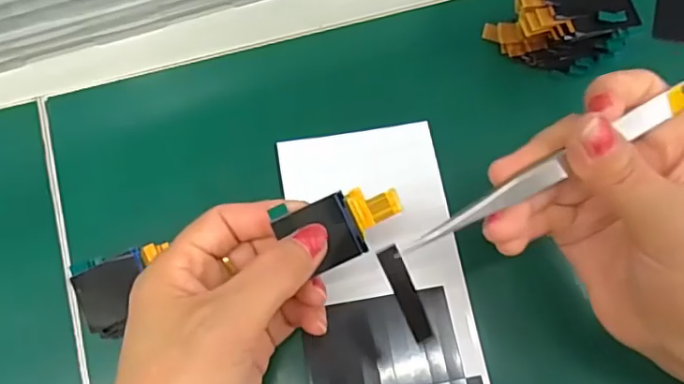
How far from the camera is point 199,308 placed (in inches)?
7.46

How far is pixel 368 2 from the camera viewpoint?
0.324 m

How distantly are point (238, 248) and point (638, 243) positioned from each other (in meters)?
0.157

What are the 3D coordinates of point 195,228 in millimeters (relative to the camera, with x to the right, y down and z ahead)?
(-60, 15, 226)

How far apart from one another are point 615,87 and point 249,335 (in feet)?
0.518

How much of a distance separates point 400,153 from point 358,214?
0.289 feet

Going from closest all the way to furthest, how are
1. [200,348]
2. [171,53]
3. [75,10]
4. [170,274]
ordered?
[200,348]
[170,274]
[75,10]
[171,53]

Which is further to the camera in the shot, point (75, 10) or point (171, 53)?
point (171, 53)

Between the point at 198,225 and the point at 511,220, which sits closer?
the point at 511,220

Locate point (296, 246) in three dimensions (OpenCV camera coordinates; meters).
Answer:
(-0.017, 0.021, 0.209)

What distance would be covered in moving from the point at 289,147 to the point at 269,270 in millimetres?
114

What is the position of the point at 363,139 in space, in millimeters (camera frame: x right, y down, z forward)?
(12, -30, 309)

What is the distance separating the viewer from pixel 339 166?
30.3 cm

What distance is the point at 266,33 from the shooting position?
327 millimetres

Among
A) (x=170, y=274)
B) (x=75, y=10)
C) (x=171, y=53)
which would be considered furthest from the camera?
(x=171, y=53)

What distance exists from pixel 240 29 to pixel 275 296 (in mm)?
190

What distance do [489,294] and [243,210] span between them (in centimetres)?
13.2

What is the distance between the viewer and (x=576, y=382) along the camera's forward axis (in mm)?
273

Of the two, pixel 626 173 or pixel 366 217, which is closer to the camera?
pixel 626 173

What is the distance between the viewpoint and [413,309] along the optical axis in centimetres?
20.3

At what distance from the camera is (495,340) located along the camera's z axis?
10.72 inches

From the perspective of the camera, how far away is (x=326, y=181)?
30.0 centimetres

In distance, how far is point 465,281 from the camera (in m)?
0.280
